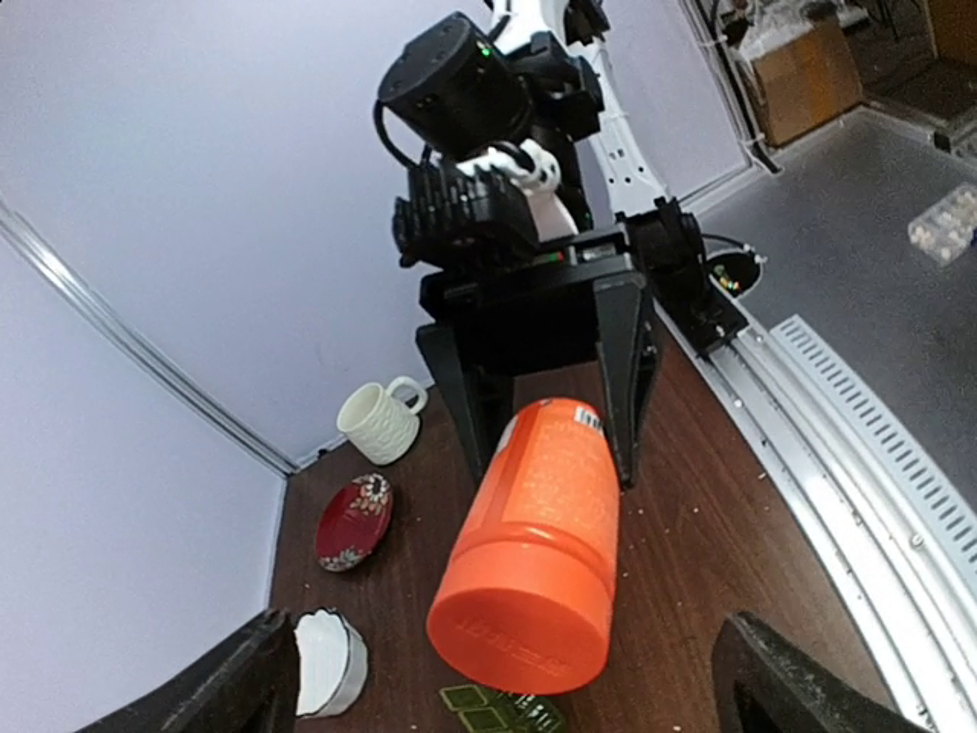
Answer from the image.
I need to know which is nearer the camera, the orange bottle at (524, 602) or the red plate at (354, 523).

The orange bottle.

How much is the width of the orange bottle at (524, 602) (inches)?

1.9 inches.

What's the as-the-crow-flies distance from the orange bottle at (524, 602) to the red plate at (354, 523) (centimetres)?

62.9 centimetres.

